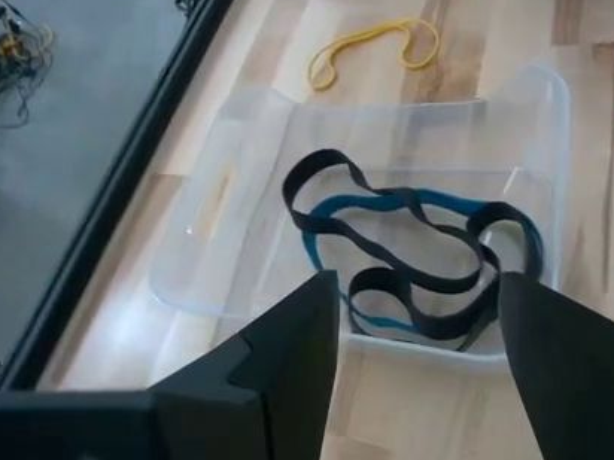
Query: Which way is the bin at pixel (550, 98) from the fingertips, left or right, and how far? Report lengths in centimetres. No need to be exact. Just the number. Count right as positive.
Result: 10
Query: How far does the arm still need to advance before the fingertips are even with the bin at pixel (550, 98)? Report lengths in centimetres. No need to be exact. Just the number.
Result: 22
